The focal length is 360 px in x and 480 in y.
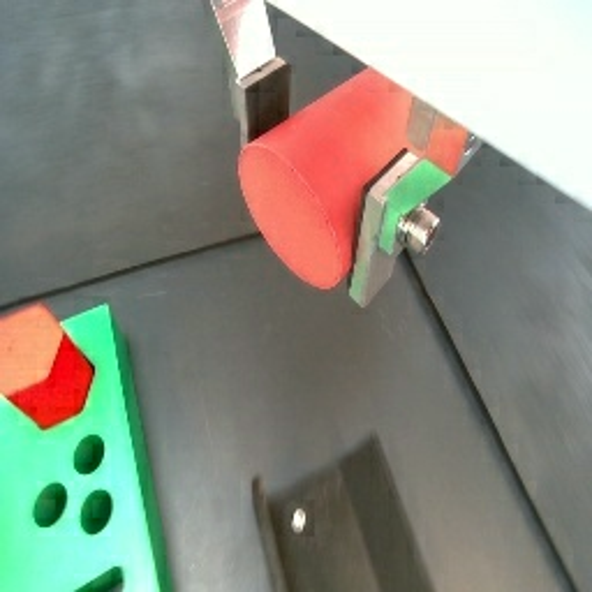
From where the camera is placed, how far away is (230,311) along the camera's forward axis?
1.230 feet

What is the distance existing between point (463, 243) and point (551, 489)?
183 millimetres

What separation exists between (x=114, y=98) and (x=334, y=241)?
0.315m

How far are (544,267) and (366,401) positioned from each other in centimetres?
18.7

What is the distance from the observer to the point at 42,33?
31.9cm

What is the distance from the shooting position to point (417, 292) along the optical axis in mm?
402

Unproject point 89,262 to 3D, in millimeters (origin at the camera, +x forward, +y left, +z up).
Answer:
(367, 204, 28)

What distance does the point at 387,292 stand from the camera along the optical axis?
39.9 cm

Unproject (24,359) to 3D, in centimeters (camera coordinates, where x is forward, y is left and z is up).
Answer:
(23.3, 17.2, -3.0)

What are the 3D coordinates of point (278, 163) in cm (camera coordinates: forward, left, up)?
(12.9, 0.4, 3.6)

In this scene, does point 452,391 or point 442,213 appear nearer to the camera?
point 452,391

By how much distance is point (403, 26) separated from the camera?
72 mm

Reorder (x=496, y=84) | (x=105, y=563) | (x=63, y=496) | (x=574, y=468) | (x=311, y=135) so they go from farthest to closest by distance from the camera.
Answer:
(x=574, y=468)
(x=63, y=496)
(x=105, y=563)
(x=311, y=135)
(x=496, y=84)

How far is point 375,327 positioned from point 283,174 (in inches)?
10.74

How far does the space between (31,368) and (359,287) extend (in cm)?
21.9

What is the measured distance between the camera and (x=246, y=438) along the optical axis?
1.059 ft

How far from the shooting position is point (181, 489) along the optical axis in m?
0.301

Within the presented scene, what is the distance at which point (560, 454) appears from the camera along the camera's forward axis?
0.301 metres

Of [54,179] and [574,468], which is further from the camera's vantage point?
[54,179]

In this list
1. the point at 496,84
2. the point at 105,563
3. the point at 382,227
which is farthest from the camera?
the point at 105,563

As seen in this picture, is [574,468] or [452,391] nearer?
[574,468]

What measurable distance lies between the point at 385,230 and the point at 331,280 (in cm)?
3.1

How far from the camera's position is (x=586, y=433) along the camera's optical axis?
294 mm
